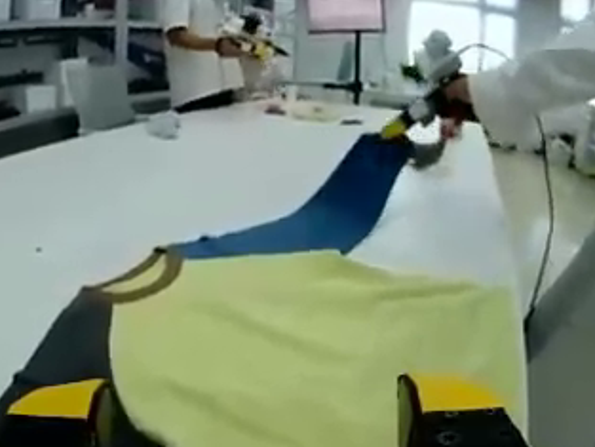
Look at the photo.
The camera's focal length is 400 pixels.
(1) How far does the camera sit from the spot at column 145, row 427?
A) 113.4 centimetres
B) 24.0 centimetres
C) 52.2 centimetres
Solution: B)
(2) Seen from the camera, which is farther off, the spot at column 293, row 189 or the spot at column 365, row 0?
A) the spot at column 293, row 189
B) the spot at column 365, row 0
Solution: B)
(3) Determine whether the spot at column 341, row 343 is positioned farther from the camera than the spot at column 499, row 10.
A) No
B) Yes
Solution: A)
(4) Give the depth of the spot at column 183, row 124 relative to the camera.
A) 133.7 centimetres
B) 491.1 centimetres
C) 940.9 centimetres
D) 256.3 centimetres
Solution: A)
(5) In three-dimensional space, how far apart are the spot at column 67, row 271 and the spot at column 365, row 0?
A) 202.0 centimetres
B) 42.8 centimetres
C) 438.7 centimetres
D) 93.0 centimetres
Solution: A)
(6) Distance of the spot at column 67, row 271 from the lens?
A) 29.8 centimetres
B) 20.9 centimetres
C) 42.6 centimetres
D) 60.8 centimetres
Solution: C)
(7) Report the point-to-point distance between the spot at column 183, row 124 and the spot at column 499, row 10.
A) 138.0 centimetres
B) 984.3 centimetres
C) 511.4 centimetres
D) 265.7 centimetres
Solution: C)
